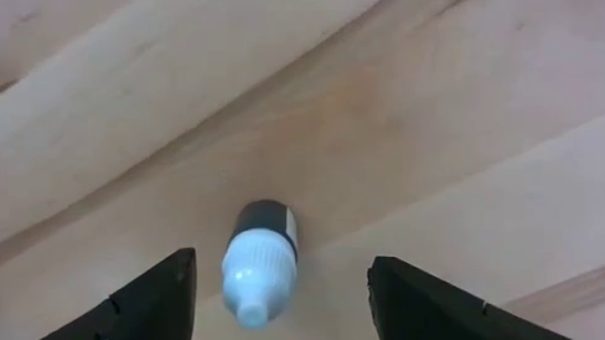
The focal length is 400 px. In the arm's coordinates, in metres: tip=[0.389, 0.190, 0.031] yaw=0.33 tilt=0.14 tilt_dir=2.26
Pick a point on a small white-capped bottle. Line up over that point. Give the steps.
Small white-capped bottle: pixel (259, 259)
Spot straight below the gripper: (287, 269)
Gap right in the image ≈ -0.007 m
Gap up in the image ≈ 0.004 m
Image right, in the arm's axes = (cos(yaw), sin(yaw)) = (cos(0.33), sin(0.33)) = (0.946, 0.324)
Image up, in the arm's axes = (-sin(yaw), cos(yaw)) = (-0.324, 0.946)
Move = gap right × image right + gap up × image up = -0.007 × (0.946, 0.324) + 0.004 × (-0.324, 0.946) = (-0.008, 0.002) m
New position = tip + move = (0.389, 0.190) + (-0.008, 0.002) = (0.381, 0.192) m
Length of the move = √((-0.008)² + 0.002²) = 0.008 m
Lined up before moving (within 0.02 m)? 0.008 < 0.02, so yes
